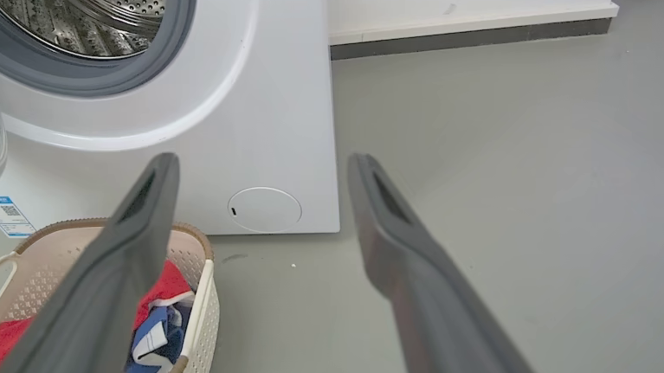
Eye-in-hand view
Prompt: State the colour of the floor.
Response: The floor is grey.

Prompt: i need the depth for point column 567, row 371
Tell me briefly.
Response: Point column 567, row 371 is at a depth of 58.5 cm.

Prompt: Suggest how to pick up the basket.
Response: Grip it by the rim and keep it level

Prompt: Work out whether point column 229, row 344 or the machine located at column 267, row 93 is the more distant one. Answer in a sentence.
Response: Between point column 229, row 344 and the machine located at column 267, row 93, the object deeper in the scene is point column 229, row 344.

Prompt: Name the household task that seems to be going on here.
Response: Doing the laundry

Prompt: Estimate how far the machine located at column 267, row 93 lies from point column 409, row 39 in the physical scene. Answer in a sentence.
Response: Between point column 409, row 39 and the machine located at column 267, row 93, the distance is 69.3 cm.

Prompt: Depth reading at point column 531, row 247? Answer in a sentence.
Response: Point column 531, row 247 appears at a camera distance of 70.7 cm.

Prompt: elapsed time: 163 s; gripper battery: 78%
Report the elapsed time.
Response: The elapsed time is 163 s.

